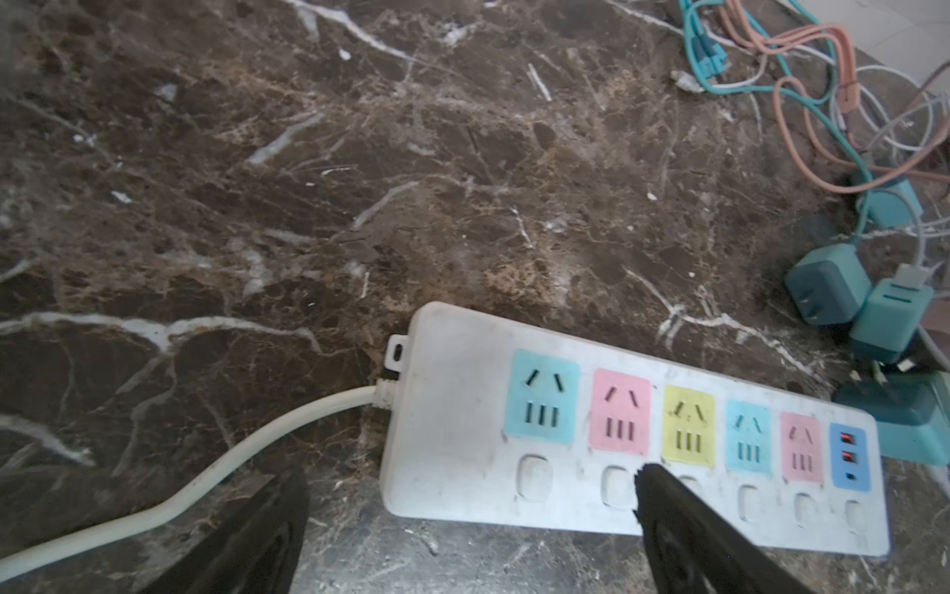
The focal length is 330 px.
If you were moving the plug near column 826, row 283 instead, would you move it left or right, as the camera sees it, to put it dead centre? left
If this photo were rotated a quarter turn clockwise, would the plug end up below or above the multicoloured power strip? below
